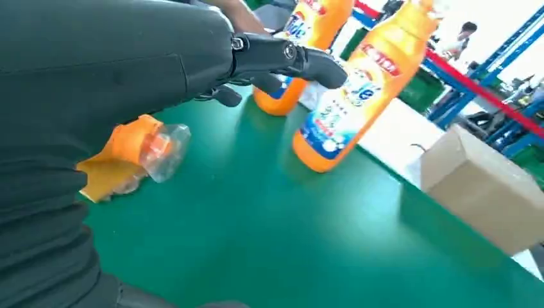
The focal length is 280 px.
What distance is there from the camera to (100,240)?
0.22m

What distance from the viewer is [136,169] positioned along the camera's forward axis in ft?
0.87

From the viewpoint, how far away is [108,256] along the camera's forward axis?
212 millimetres

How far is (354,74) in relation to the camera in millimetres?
330

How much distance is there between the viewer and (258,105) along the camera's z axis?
458mm

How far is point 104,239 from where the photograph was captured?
22.0cm

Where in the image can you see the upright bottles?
(358, 83)
